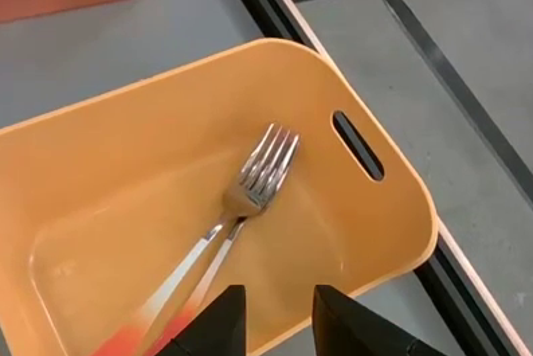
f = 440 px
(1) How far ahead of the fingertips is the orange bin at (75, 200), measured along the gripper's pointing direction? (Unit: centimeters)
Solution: 14.6 cm.
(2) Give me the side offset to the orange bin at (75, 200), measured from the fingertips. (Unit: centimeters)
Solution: Left by 11.0 cm.
